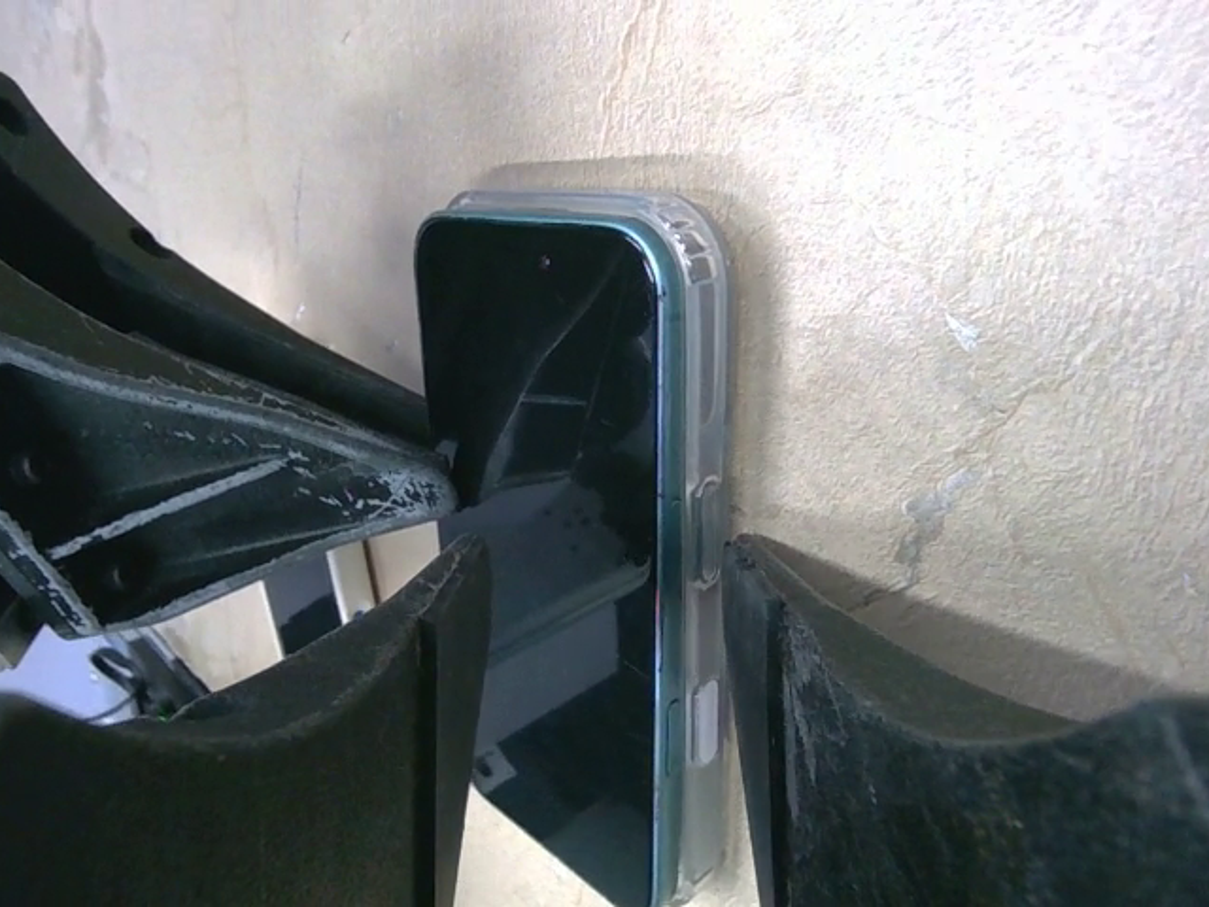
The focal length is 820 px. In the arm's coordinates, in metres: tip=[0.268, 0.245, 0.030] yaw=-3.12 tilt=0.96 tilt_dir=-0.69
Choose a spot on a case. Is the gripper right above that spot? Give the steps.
Case: at (662, 222)
Spot straight below the gripper: (608, 549)
Error right in the image ≈ 0.007 m
Error up in the image ≈ 0.058 m
Image right, in the arm's axes = (cos(yaw), sin(yaw)) = (cos(-3.12), sin(-3.12)) = (-1.000, -0.022)
Image up, in the arm's axes = (-sin(yaw), cos(yaw)) = (0.022, -1.000)
Move = error right · image right + error up · image up = 0.007 · (-1.000, -0.022) + 0.058 · (0.022, -1.000) = (-0.006, -0.058) m
Goal = tip + move = (0.268, 0.245) + (-0.006, -0.058) = (0.262, 0.187) m
Length of the move = √((-0.006)² + (-0.058)²) = 0.058 m
Lined up (within 0.02 m)? 0.058 ≥ 0.02, so no
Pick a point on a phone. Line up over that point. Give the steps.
Phone: at (573, 278)
Spot straight below the gripper: (608, 549)
Error right in the image ≈ -0.007 m
Error up in the image ≈ 0.048 m
Image right, in the arm's axes = (cos(yaw), sin(yaw)) = (cos(-3.12), sin(-3.12)) = (-1.000, -0.022)
Image up, in the arm's axes = (-sin(yaw), cos(yaw)) = (0.022, -1.000)
Move = error right · image right + error up · image up = -0.007 · (-1.000, -0.022) + 0.048 · (0.022, -1.000) = (0.008, -0.048) m
Goal = tip + move = (0.268, 0.245) + (0.008, -0.048) = (0.276, 0.197) m
Length of the move = √(0.008² + (-0.048)²) = 0.049 m
Lined up to begin with (within 0.02 m)? 0.049 ≥ 0.02, so no
